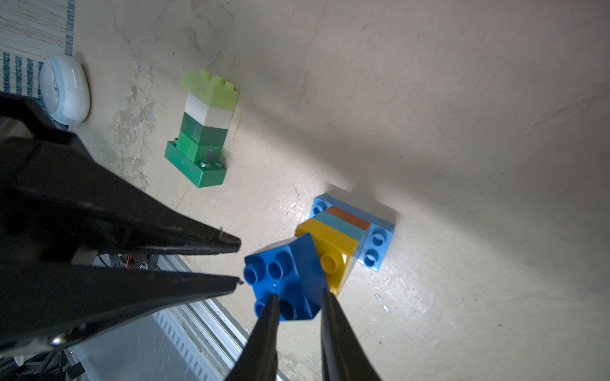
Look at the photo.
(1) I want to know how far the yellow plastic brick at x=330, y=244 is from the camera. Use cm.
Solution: approx. 11.1 cm
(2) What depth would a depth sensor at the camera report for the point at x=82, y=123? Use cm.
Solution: approx. 39.9 cm
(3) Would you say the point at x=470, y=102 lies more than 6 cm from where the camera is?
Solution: yes
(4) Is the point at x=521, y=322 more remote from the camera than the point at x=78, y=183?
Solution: yes
